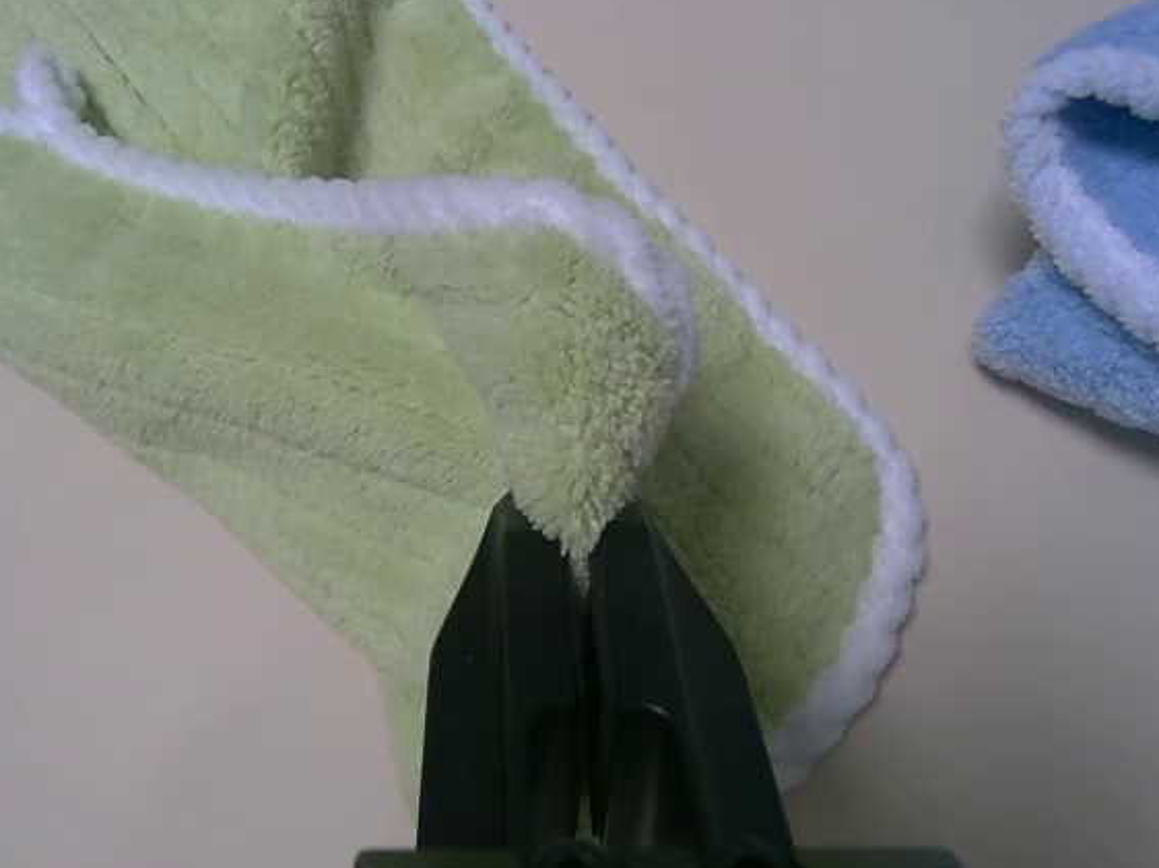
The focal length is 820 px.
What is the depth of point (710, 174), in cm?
19.7
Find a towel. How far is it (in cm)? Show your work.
Pixel: (1075, 330)
Edges: (1072, 38), (1072, 401)
Span in the image = 401 - 38 = 363 px
Actual span: about 6.7 cm
Distance = focal length * actual span / span in the image = 820 * 6.7 / 363 = 15.1 cm
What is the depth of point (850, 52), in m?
0.194
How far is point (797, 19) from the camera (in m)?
0.199
